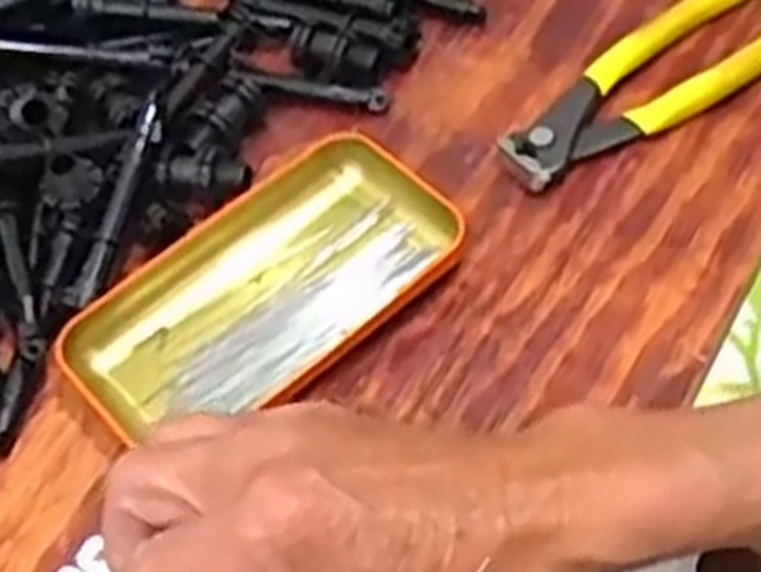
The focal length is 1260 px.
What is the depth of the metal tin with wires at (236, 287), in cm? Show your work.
Opposite edges: (97, 417), (421, 177)
True size ≈ 14.7 cm
Size in pixels = √((421 − 97)² + (417 − 177)²) = 403 px
Distance from the camera = focal length × true size / size in pixels = 1260 × 14.7 / 403 = 46.0 cm
